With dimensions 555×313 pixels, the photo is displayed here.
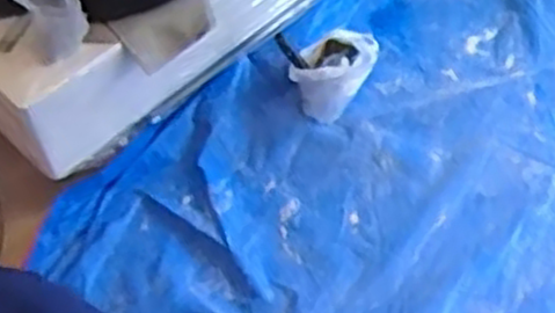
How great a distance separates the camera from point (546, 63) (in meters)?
2.13

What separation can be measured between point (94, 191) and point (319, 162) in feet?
1.67

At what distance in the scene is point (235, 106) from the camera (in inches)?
82.45

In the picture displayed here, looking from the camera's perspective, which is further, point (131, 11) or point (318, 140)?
point (318, 140)

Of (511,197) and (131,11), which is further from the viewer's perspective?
(511,197)

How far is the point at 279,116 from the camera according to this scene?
6.820 ft

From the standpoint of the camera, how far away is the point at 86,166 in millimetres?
1906

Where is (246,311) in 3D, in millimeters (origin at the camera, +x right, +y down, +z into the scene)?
(-64, 319, 1857)

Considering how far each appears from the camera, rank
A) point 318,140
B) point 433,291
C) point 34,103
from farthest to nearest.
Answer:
point 318,140 → point 433,291 → point 34,103

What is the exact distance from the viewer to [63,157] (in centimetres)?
183.8

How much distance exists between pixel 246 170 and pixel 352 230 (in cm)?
28.0

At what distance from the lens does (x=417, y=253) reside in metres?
1.87

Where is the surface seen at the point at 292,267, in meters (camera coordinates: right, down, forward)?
(0.032, 0.234, 1.895)

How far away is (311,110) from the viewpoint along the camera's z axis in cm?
201.7

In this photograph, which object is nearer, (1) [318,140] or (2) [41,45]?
(2) [41,45]

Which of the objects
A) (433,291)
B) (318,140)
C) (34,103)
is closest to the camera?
(34,103)

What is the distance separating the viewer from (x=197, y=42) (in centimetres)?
178.0

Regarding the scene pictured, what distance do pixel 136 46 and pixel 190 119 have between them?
1.095ft

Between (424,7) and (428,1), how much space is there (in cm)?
2.3

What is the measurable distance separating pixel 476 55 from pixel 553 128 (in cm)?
26.9

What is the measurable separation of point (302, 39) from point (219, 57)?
0.27 metres

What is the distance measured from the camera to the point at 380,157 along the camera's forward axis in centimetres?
202.8

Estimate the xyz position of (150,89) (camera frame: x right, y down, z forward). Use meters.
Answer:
(-0.267, -0.140, 1.842)
